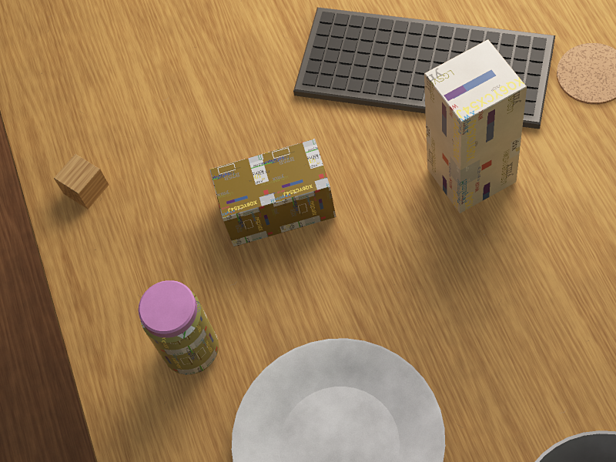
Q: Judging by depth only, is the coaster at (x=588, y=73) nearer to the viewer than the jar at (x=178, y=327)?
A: no
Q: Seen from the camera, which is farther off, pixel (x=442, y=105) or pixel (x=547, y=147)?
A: pixel (x=547, y=147)
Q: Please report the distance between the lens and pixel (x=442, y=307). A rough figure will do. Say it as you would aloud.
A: one hundred twenty-two centimetres
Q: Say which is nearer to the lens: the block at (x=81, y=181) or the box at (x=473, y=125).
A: the box
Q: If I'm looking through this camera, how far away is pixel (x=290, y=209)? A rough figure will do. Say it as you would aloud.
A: one hundred twenty-four centimetres
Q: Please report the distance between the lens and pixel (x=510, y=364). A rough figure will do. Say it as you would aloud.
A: one hundred eighteen centimetres
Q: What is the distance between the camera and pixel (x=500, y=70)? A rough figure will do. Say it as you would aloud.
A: one hundred twelve centimetres
